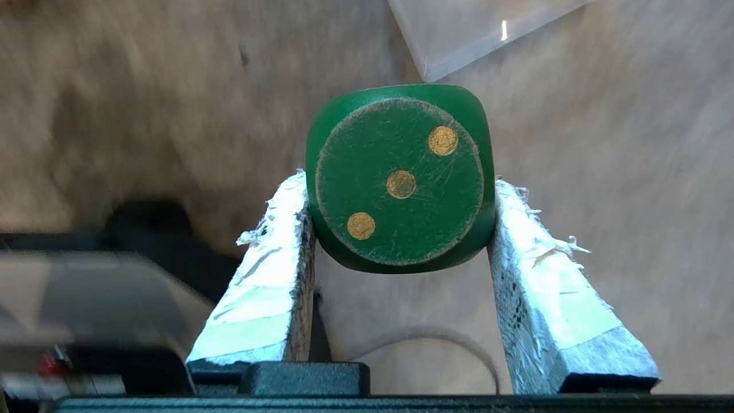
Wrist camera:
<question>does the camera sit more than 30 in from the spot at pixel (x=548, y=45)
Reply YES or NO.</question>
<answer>NO</answer>
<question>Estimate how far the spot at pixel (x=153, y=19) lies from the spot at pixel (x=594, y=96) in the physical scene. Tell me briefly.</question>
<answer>It comes to 25.4 in.</answer>
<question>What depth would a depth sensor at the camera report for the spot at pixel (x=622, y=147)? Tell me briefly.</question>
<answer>The depth is 21.9 in.</answer>
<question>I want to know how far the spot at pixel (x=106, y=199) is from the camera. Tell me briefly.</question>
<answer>Close to 23.3 in.</answer>
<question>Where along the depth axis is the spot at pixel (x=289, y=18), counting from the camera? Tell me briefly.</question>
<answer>Around 20.3 in.</answer>
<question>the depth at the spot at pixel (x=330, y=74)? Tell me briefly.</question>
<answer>The spot at pixel (x=330, y=74) sits about 21.0 in away.</answer>
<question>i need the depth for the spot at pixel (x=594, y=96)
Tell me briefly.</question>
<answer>21.1 in or so.</answer>
